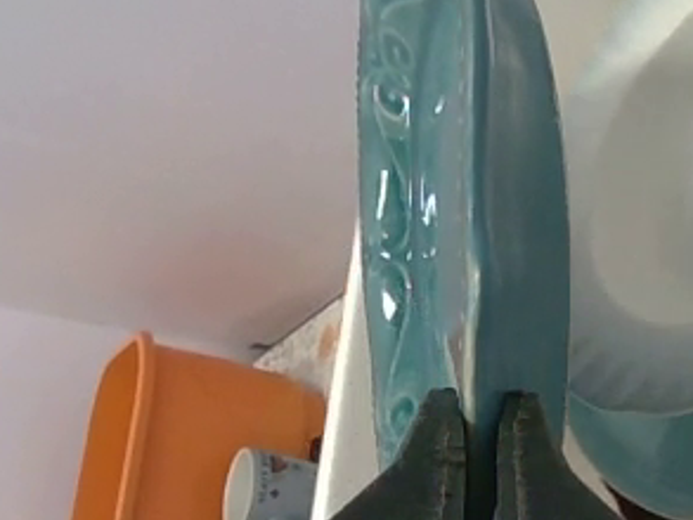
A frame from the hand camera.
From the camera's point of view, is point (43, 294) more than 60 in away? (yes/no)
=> no
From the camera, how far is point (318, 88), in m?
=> 0.572 m
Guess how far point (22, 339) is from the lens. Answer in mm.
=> 1045 mm
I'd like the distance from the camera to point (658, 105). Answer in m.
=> 0.306 m
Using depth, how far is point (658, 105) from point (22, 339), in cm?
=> 87.4 cm
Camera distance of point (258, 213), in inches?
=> 29.4 in
